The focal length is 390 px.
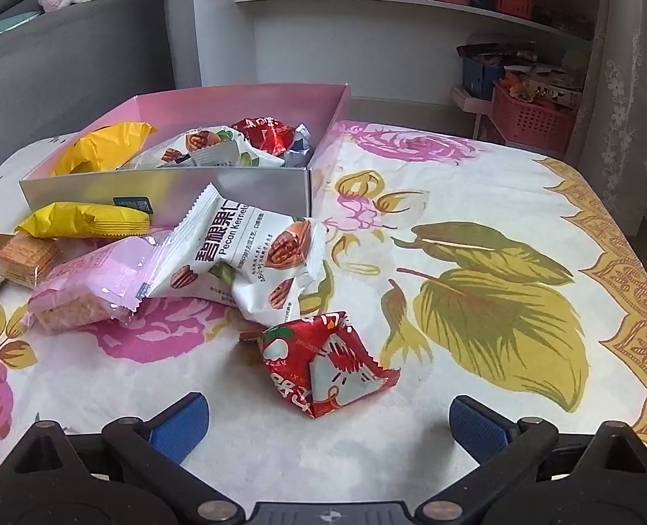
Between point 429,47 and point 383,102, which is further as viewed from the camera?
point 383,102

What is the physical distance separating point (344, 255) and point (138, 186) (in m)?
0.141

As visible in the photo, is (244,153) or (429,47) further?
(429,47)

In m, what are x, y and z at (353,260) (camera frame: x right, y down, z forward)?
(0.017, -0.001, 0.223)

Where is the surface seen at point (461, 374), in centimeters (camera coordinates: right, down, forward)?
(6.4, 5.0, 16.3)

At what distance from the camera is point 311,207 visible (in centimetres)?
22.5

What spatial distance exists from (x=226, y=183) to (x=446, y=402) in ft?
0.550

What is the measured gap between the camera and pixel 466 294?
0.201 m

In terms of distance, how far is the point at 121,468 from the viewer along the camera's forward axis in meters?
0.074

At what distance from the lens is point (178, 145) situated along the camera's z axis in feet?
0.768

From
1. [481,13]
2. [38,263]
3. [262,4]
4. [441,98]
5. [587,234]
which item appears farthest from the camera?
[441,98]

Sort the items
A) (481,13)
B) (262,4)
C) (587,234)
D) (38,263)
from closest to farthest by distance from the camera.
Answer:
1. (38,263)
2. (587,234)
3. (481,13)
4. (262,4)

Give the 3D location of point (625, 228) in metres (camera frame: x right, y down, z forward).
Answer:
(0.672, -0.098, 0.668)

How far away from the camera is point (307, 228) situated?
7.54 inches

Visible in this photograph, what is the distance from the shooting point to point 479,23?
919mm

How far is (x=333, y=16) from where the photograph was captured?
982mm

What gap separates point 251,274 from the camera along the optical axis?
0.579 feet

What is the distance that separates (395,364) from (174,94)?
0.372 m

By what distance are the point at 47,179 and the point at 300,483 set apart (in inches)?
10.81

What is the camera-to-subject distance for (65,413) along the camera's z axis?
0.143 meters

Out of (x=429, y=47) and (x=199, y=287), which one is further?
(x=429, y=47)

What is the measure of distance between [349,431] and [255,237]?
94 millimetres
